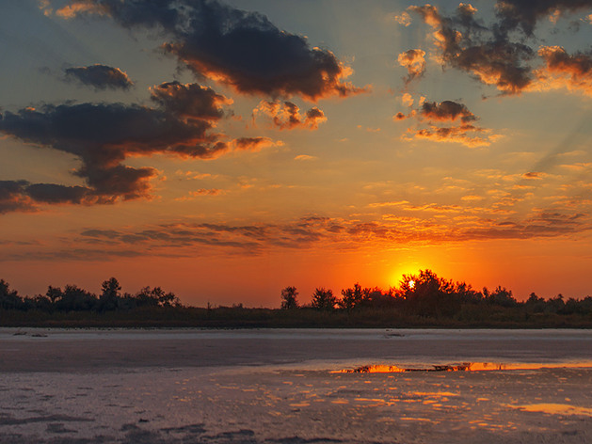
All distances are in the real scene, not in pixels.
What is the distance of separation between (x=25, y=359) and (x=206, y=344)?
855 cm

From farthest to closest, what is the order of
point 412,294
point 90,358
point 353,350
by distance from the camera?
point 412,294, point 353,350, point 90,358

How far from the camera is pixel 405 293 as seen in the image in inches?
2495

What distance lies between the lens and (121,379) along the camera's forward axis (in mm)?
13823

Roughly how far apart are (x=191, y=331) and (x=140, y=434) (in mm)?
27544

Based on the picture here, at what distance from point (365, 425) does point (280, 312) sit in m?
46.2

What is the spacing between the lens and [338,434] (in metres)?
8.33

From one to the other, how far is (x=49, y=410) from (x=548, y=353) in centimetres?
1902

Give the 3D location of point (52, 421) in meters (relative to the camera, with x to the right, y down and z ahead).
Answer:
(-3.47, 2.85, 8.86)

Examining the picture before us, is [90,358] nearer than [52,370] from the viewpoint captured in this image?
No

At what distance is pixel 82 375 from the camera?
1436 centimetres

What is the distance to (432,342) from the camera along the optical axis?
28.3 metres

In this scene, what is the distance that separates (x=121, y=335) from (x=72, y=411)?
73.0 feet

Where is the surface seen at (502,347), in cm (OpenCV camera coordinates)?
(864, 527, 2581)

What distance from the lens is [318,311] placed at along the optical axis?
182 ft

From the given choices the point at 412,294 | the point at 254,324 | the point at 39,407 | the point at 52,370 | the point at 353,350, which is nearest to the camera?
the point at 39,407

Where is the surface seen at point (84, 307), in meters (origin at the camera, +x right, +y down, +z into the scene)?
(-19.24, 7.76, 56.60)

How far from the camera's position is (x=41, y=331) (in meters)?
33.2

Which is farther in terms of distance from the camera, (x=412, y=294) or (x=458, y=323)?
(x=412, y=294)

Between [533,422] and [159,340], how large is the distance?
829 inches

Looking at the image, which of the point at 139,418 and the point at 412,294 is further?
the point at 412,294

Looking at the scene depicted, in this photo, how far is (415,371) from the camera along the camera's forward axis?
1661 cm

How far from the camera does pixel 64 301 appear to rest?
56626 mm
